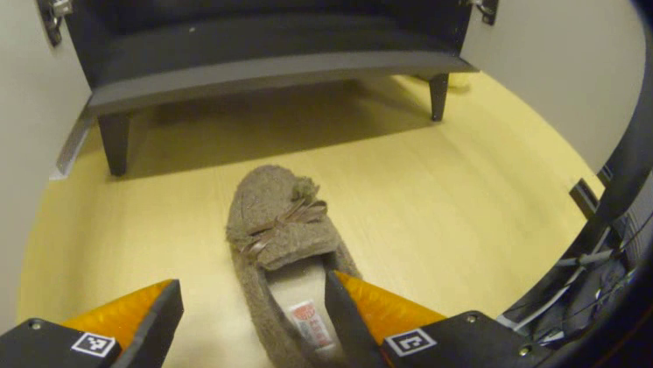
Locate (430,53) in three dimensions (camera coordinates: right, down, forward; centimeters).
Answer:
(13.1, -15.8, 27.5)

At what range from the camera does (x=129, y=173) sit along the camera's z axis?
23.9cm

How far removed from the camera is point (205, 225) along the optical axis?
0.731 ft

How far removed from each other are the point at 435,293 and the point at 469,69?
0.849ft

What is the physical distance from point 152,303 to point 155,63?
232 mm

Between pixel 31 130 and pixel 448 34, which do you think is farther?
pixel 448 34

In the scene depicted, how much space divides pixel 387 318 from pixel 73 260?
0.829 feet

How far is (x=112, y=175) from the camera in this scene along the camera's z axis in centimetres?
23.2

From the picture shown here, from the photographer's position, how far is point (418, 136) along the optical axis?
33.7 cm

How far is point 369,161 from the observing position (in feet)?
0.976

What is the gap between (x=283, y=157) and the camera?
0.287m

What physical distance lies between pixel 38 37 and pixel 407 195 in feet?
1.100

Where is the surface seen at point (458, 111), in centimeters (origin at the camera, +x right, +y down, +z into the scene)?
(21.1, -11.2, 38.7)

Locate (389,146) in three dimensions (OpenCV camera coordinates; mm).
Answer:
(74, -46, 317)

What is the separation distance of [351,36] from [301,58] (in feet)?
0.315

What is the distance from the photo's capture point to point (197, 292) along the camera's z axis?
0.185 metres

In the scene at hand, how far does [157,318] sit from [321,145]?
0.250 m

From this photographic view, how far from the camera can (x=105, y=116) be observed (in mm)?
186

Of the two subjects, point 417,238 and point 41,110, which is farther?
point 417,238

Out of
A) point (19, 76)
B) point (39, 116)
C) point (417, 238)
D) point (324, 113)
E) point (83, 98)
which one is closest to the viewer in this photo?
point (19, 76)

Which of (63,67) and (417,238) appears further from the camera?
(417,238)

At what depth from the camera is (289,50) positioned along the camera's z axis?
0.234m

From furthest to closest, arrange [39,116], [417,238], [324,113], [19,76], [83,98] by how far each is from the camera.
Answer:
1. [324,113]
2. [417,238]
3. [83,98]
4. [39,116]
5. [19,76]
